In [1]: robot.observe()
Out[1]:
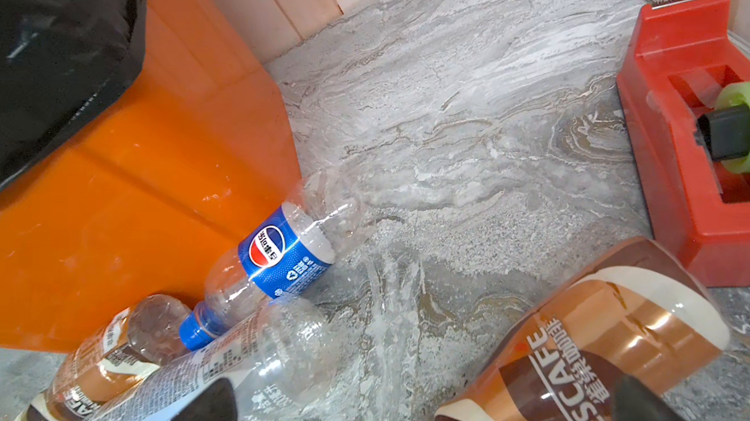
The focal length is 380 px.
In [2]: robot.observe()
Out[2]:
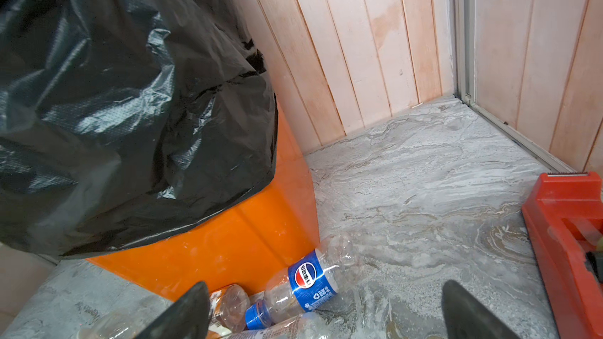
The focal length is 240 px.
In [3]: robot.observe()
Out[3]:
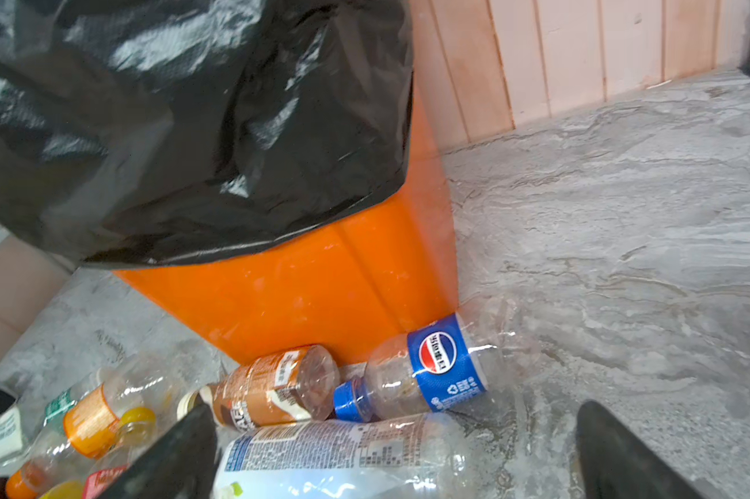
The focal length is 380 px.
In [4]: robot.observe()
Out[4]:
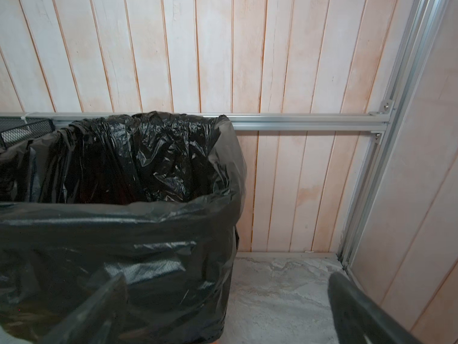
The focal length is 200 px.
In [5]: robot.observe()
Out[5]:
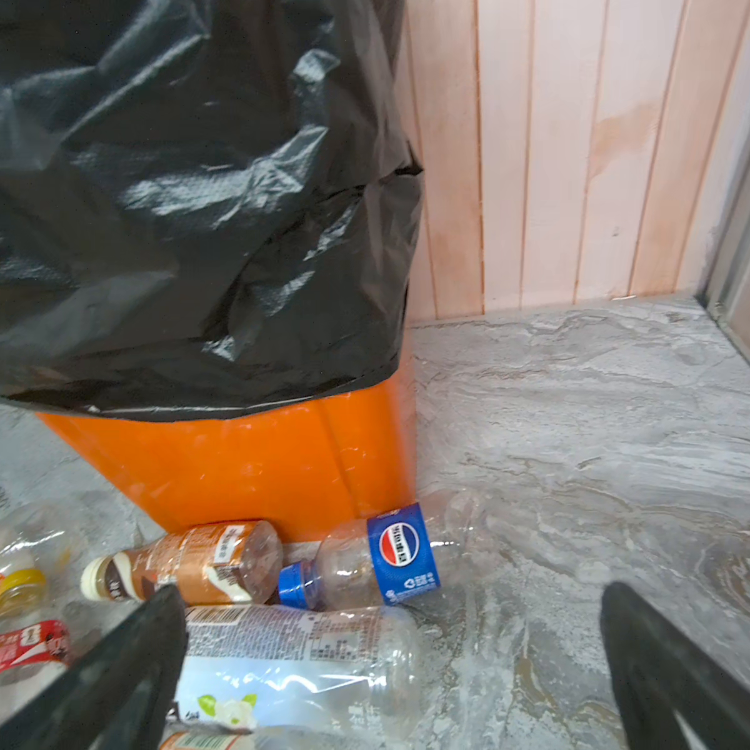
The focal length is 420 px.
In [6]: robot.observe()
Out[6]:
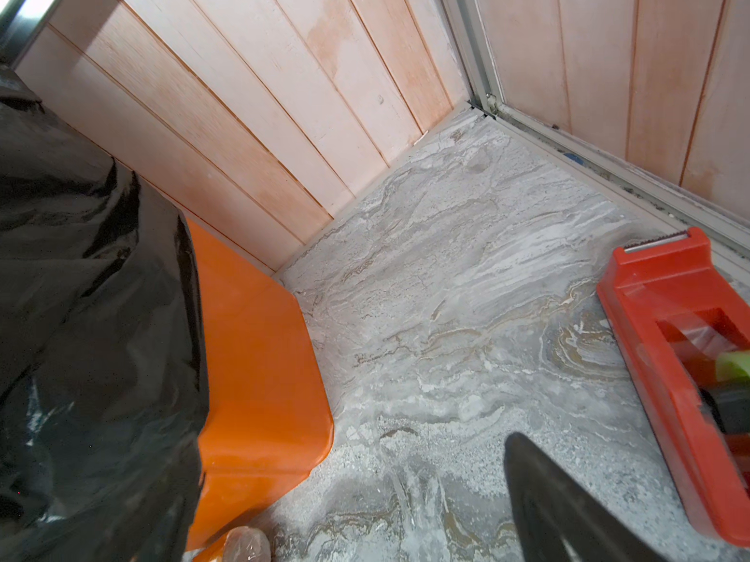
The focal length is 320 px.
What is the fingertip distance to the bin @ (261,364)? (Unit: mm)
~223 mm.
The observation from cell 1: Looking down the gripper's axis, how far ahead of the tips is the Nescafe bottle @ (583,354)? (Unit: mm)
~51 mm.
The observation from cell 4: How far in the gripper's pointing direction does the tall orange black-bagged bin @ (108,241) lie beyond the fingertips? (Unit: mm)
~53 mm.
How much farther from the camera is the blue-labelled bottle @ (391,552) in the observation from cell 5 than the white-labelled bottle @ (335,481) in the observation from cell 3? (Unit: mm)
49 mm.
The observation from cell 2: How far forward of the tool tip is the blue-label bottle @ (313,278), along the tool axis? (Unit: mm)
~128 mm.
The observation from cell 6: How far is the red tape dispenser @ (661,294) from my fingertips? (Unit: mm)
~227 mm.
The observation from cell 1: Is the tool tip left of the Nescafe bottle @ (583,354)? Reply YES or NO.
YES.
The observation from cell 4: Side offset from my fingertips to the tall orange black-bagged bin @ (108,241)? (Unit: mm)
Left by 87 mm.
